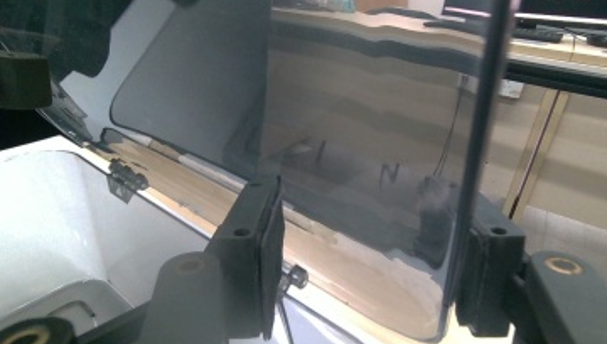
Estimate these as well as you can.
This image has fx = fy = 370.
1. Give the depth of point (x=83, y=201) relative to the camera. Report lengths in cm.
23.4 cm
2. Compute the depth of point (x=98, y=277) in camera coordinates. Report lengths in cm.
26.0 cm
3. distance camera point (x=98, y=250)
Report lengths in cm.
25.1 cm
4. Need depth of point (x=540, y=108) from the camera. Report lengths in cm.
106.0 cm
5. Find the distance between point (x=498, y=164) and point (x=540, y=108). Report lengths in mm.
217 mm
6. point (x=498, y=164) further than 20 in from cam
yes
